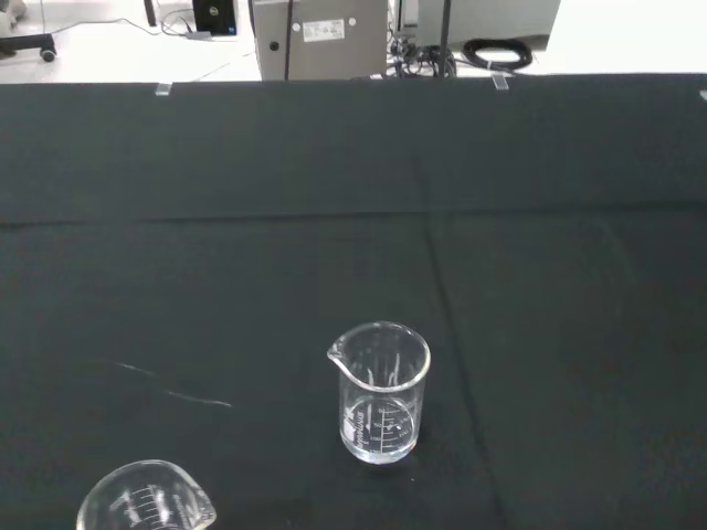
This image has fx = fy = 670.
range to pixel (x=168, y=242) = 72.8 centimetres.
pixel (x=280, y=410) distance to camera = 56.8 centimetres.
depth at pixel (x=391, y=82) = 101.5 centimetres.
